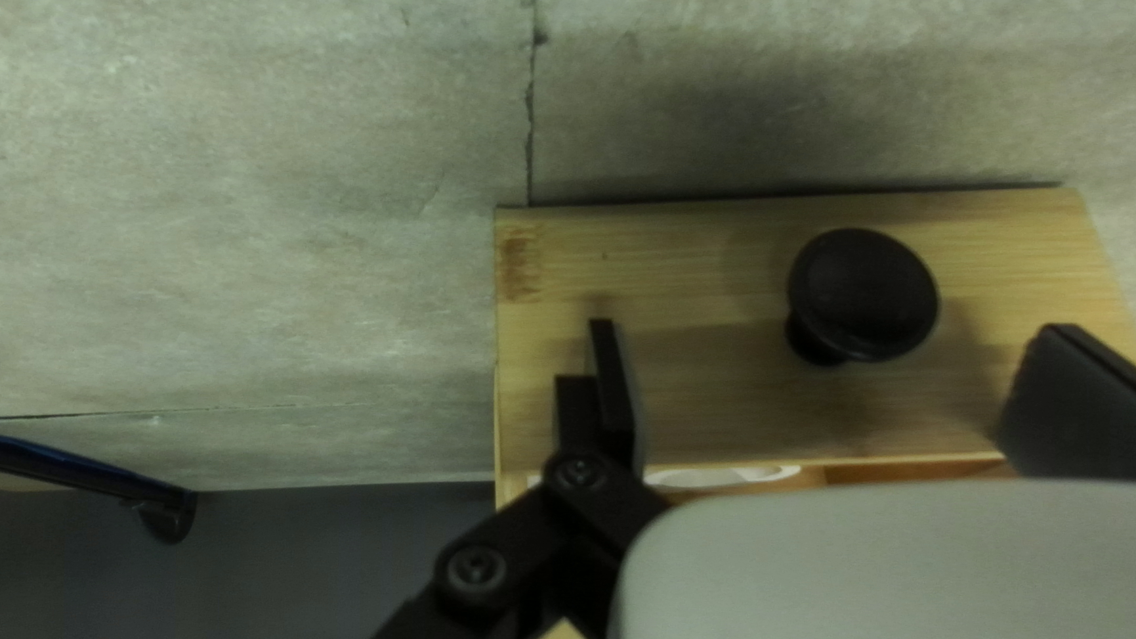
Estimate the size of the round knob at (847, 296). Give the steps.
Physical size: about 3.2 cm
Endpoints: (787, 296), (939, 296)
Size in the image = 939 - 787 = 152 px
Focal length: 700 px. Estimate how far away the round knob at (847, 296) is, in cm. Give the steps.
Depth = focal length * physical size / size in the image = 700 * 3.2 / 152 = 14.7 cm
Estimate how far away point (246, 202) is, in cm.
18.3
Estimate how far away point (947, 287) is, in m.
0.173
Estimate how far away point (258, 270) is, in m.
0.221
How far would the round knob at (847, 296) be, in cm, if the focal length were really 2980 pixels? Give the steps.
Depth = focal length * physical size / size in the image = 2980 * 3.2 / 152 = 62.7 cm
